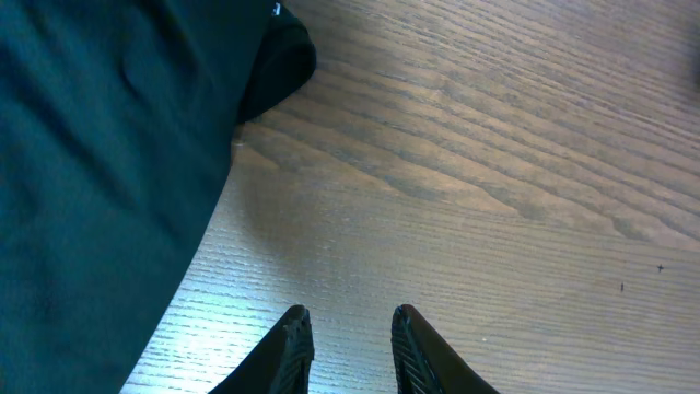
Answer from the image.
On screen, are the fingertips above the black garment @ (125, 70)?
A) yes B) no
B) no

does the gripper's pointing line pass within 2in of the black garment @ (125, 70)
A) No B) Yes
A) No

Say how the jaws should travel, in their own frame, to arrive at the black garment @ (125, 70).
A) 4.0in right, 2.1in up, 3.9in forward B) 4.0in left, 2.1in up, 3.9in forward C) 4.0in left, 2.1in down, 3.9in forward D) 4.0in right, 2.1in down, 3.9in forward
B) 4.0in left, 2.1in up, 3.9in forward

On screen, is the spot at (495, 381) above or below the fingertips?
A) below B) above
A) below

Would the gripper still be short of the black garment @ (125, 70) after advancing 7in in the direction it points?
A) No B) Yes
A) No

